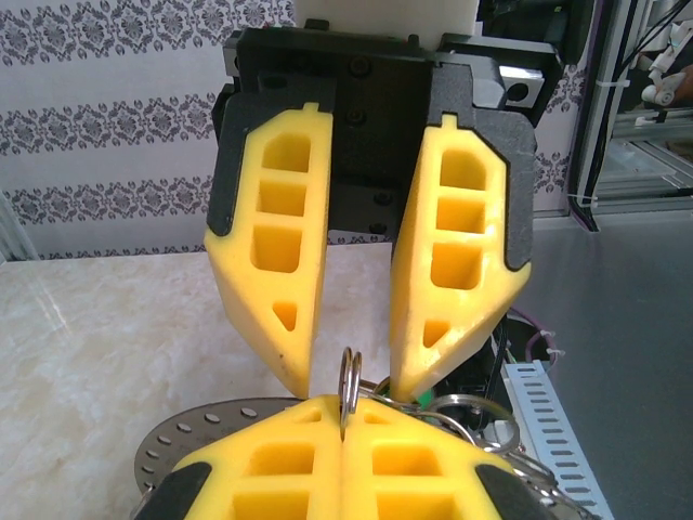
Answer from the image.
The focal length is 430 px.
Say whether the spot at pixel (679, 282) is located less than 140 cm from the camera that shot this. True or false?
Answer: True.
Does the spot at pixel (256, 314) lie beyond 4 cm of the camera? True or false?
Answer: True.
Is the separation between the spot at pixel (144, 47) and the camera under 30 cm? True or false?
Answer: False.
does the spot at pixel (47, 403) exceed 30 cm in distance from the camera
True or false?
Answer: True.
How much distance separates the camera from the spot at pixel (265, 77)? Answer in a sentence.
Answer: Seen from the camera, the spot at pixel (265, 77) lies at a depth of 11.4 cm.
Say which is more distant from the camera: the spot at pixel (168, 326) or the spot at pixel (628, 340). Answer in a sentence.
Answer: Of the pair the spot at pixel (168, 326) and the spot at pixel (628, 340), the one farther out is the spot at pixel (168, 326).
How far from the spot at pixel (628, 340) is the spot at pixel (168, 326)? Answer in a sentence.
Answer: A straight line from the spot at pixel (168, 326) to the spot at pixel (628, 340) would be 56.0 cm long.
